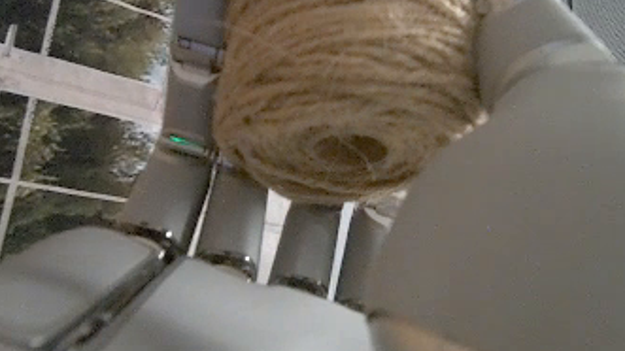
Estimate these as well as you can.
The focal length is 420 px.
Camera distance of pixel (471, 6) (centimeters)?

Pixel (471, 6) sits about 9.2cm away.

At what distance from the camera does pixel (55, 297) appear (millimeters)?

The camera is 65mm from pixel (55, 297).

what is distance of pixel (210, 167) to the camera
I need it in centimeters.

Close to 11.4cm.

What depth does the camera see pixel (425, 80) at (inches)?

Its depth is about 3.3in.

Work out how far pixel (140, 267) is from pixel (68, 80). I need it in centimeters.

43.0cm or so.

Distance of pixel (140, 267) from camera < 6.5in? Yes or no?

Yes

